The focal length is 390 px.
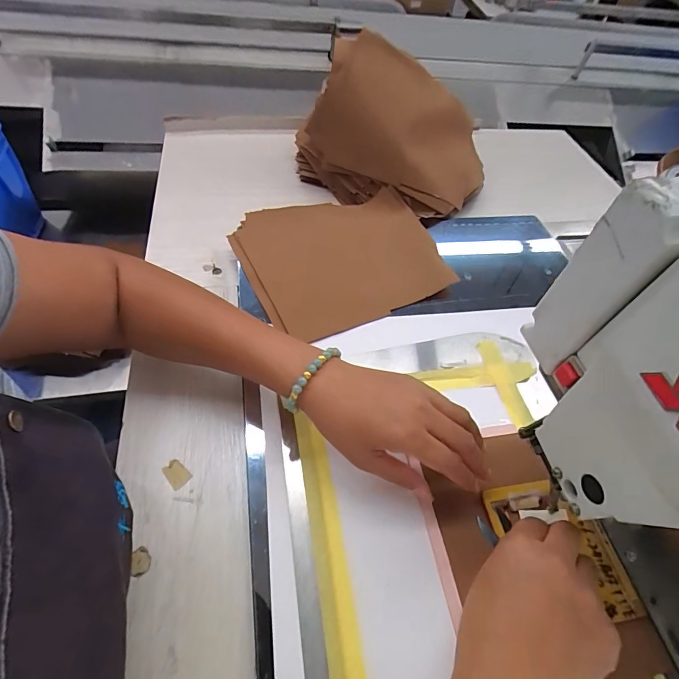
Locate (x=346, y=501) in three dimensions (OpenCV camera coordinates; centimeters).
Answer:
(0.6, 13.7, 33.0)

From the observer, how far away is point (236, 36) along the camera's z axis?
3.152ft

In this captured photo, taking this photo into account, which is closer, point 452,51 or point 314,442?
point 314,442

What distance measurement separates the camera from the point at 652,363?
0.191 meters

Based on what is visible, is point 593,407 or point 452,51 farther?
point 452,51

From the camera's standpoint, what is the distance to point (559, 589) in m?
0.229

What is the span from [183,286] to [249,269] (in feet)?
0.388

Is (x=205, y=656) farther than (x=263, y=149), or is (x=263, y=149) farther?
(x=263, y=149)

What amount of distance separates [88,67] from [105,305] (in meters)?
0.971

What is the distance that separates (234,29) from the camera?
95.7 cm

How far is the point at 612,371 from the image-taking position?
0.218 m

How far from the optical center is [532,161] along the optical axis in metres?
0.827

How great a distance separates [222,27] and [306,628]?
1.199 m

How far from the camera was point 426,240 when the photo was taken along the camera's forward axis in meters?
0.513

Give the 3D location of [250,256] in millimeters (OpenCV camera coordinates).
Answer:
(-111, -104, 484)

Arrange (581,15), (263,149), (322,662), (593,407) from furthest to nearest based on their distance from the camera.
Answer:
1. (581,15)
2. (263,149)
3. (322,662)
4. (593,407)

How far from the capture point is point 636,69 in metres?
1.162

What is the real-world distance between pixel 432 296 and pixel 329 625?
346 mm

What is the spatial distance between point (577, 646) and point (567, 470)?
97 millimetres

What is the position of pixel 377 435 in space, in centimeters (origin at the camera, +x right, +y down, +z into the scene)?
(2.8, 7.1, 29.1)

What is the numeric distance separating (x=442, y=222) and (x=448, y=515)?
0.410 meters

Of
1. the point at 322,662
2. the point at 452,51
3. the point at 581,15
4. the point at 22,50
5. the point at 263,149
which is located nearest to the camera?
the point at 322,662

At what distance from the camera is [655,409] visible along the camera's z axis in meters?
0.190
